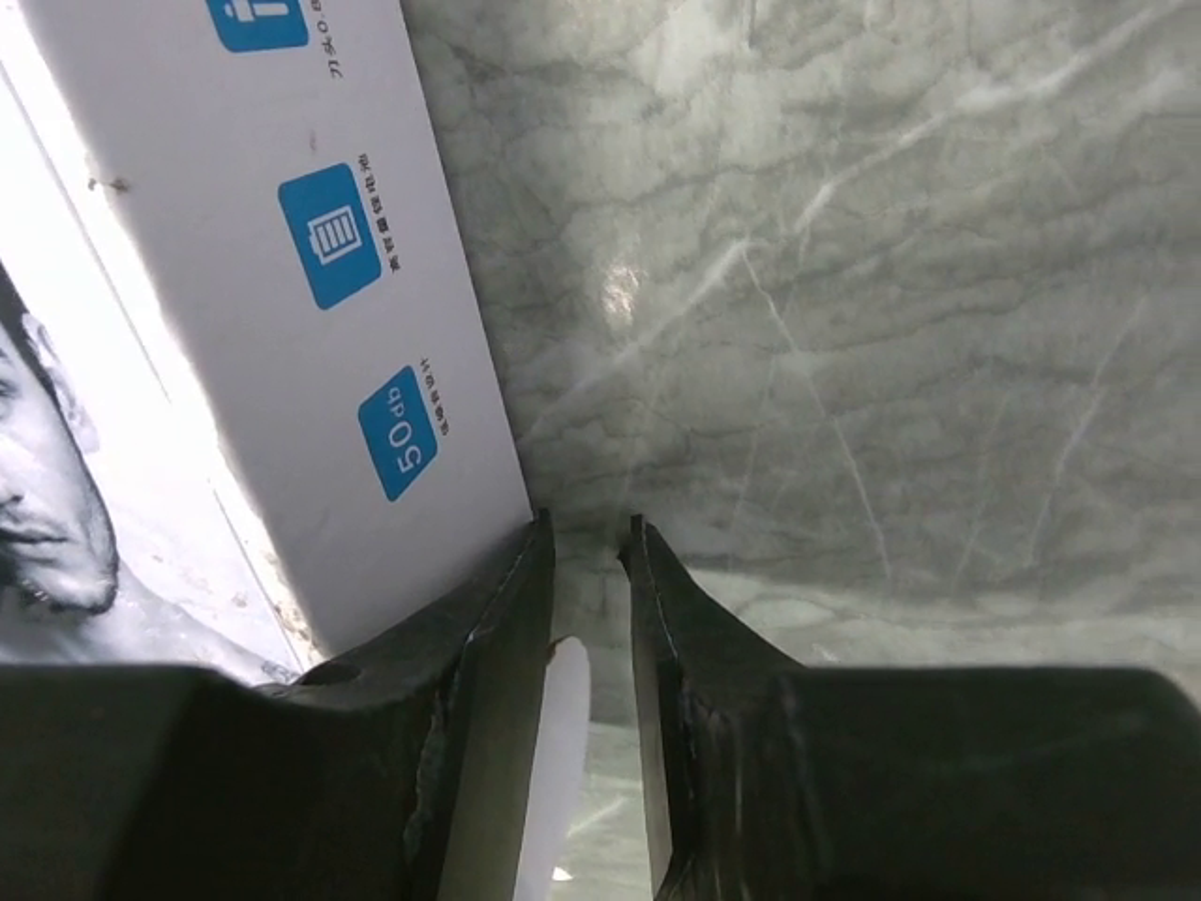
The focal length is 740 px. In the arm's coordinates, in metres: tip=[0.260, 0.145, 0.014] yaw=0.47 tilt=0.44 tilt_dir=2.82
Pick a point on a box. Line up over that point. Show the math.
Box: at (231, 248)
Where the gripper would land: (596, 525)
Error right in the image ~ -0.019 m
Error up in the image ~ 0.073 m
Image right, in the arm's axes = (cos(yaw), sin(yaw)) = (cos(0.47), sin(0.47)) = (0.892, 0.453)
Image up, in the arm's axes = (-sin(yaw), cos(yaw)) = (-0.453, 0.892)
Move = error right * image right + error up * image up = -0.019 * (0.892, 0.453) + 0.073 * (-0.453, 0.892) = (-0.050, 0.057) m
Goal = tip + move = (0.260, 0.145) + (-0.050, 0.057) = (0.210, 0.202) m
Length of the move = sqrt((-0.050)**2 + 0.057**2) = 0.076 m
Lined up before the move (within 0.02 m)? 0.076 >= 0.02, so no
